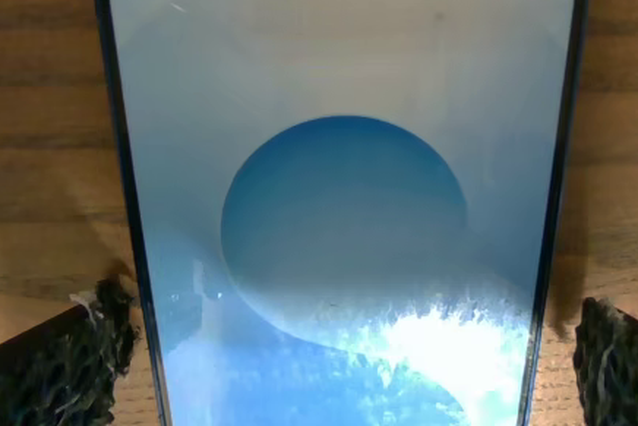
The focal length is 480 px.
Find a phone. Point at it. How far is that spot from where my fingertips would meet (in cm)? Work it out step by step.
Where the fingertips would meet: pixel (353, 331), depth ≈ 9.5 cm
Phone: pixel (343, 62), depth ≈ 7.4 cm
Forward = object depth − fingertip depth = 7.4 − 9.5 = -2.1 cm
Right of the fingertips ≈ -0.1 cm
Down from the fingertips ≈ -4.9 cm
Distance = √(forward² + right² + down²) = √((-2.1)² + (-0.1)² + (-4.9)²) = 5.3 cm
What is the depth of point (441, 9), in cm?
7.2
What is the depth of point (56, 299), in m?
0.094
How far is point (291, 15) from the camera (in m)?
0.072
